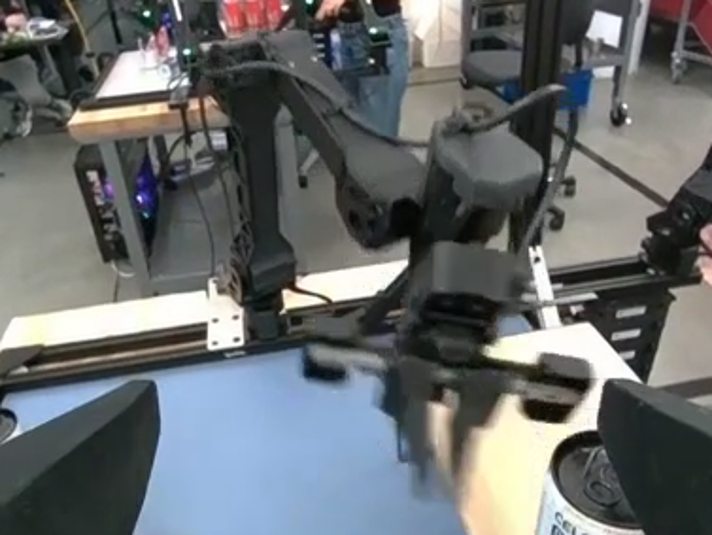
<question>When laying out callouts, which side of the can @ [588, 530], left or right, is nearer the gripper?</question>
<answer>Left</answer>
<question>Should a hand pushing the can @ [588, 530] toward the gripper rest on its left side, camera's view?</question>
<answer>No</answer>
